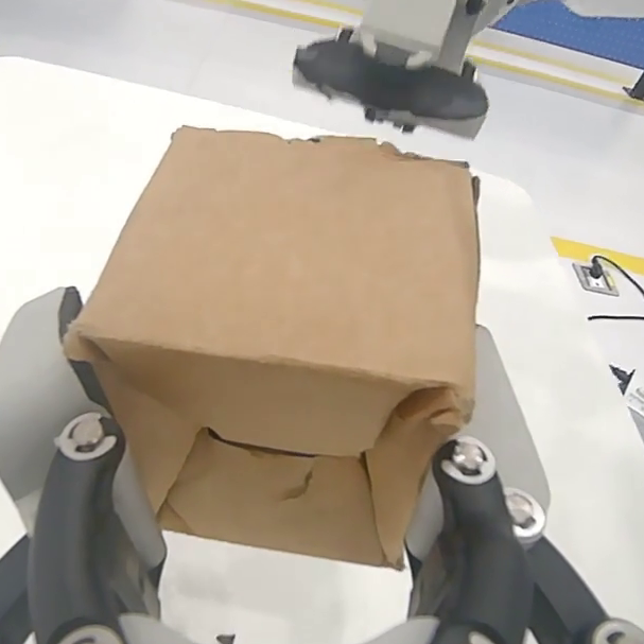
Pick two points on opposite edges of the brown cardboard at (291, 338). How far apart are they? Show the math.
Real size ≈ 6.9 cm
Edge pixels: (85, 306), (475, 368)
Size in the image = sqrt((475 - 85)^2 + (368 - 306)^2) = 395 px
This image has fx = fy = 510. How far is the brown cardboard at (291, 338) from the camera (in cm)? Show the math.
Depth = focal length * real size / size in the image = 510 * 6.9 / 395 = 8.9 cm
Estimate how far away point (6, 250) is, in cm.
34.3
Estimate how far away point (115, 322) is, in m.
0.088
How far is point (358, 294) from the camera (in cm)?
9.5
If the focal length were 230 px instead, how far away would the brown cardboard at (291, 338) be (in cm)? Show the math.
Depth = focal length * real size / size in the image = 230 * 6.9 / 395 = 4.0 cm
